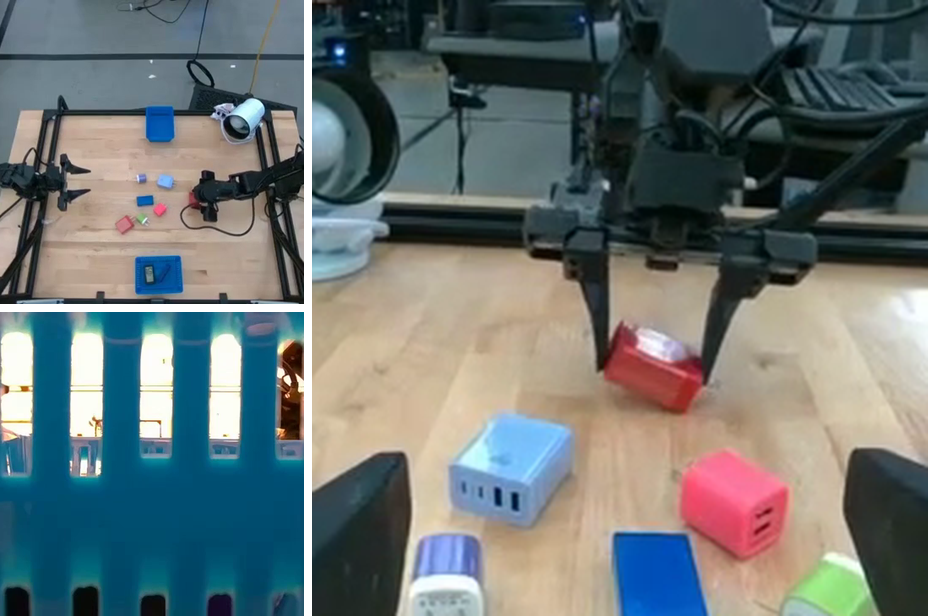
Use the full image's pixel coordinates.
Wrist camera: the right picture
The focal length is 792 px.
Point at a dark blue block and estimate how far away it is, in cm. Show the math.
Pixel: (661, 595)
Endpoints: (618, 601), (703, 592)
Apparent span = √((703 − 618)² + (601 − 592)²) = 85 px
True span ≈ 3.6 cm
Distance = focal length × true span / apparent span = 792 × 3.6 / 85 = 33.5 cm
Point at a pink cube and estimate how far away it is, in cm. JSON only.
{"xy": [739, 505], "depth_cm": 36.0}
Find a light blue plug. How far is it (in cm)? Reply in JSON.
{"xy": [515, 471], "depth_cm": 38.6}
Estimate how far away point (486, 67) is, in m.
1.22
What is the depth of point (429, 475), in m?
0.43
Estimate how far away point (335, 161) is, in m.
0.64
